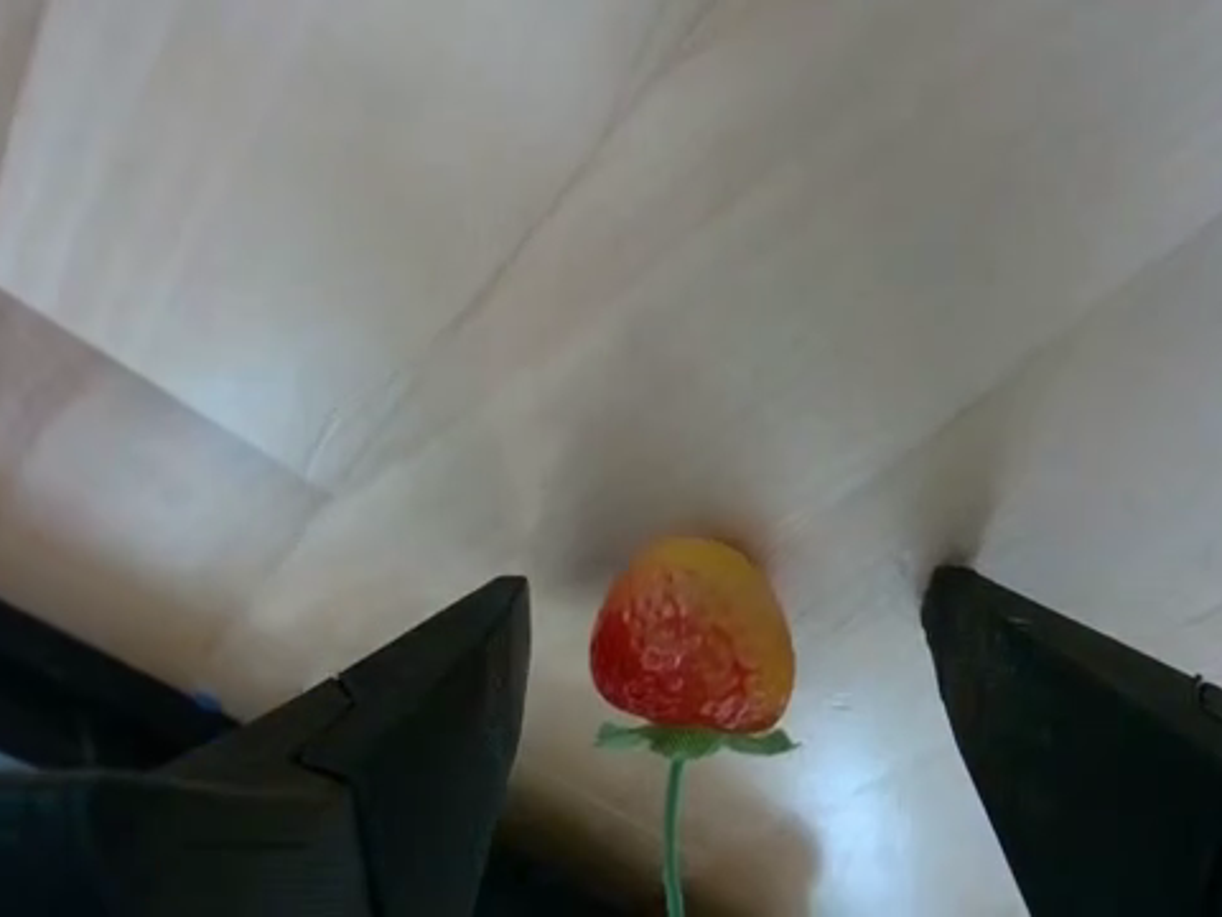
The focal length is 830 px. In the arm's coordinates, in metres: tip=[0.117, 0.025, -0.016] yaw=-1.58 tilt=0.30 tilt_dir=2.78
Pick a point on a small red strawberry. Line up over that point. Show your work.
Small red strawberry: pixel (688, 640)
Going straight down, the gripper lands at: (712, 611)
Gap right in the picture ≈ -0.003 m
Gap up in the picture ≈ 0.009 m (as if seen from straight overhead; perspective puts the point's pixel below the landing spot)
Picture right, in the arm's axes = (cos(yaw), sin(yaw)) = (cos(-1.58), sin(-1.58)) = (-0.009, -1.000)
Picture up, in the arm's axes = (-sin(yaw), cos(yaw)) = (1.000, -0.009)
Move = gap right * picture right + gap up * picture up = -0.003 * (-0.009, -1.000) + 0.009 * (1.000, -0.009) = (0.009, 0.003) m
New position = tip + move = (0.117, 0.025) + (0.009, 0.003) = (0.126, 0.028) m
Length of the move = sqrt(0.009^2 + 0.003^2) = 0.009 m
Lined up before the move (within 0.02 m)? 0.009 < 0.02, so yes
